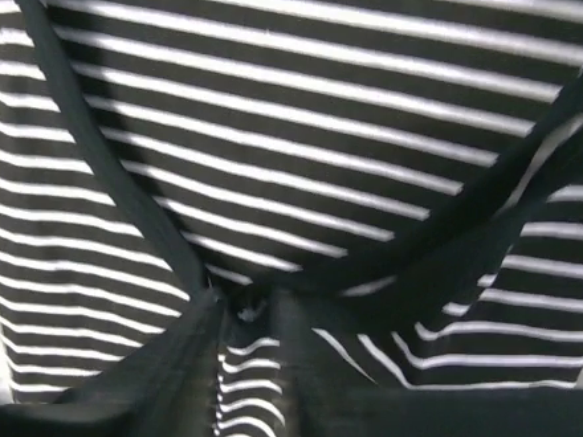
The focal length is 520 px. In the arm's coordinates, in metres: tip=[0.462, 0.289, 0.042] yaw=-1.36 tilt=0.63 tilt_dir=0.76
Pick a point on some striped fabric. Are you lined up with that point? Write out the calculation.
Striped fabric: at (301, 81)
Going straight down, the gripper lands at: (269, 274)
Error right in the image ≈ 0.010 m
Error up in the image ≈ 0.059 m
Image right, in the arm's axes = (cos(yaw), sin(yaw)) = (cos(-1.36), sin(-1.36)) = (0.209, -0.978)
Image up, in the arm's axes = (-sin(yaw), cos(yaw)) = (0.978, 0.209)
Move = error right × image right + error up × image up = 0.010 × (0.209, -0.978) + 0.059 × (0.978, 0.209) = (0.060, 0.003) m
Goal = tip + move = (0.462, 0.289) + (0.060, 0.003) = (0.522, 0.292) m
Distance to move = √(0.060² + 0.003²) = 0.060 m
Lined up (within 0.02 m)? 0.060 ≥ 0.02, so no
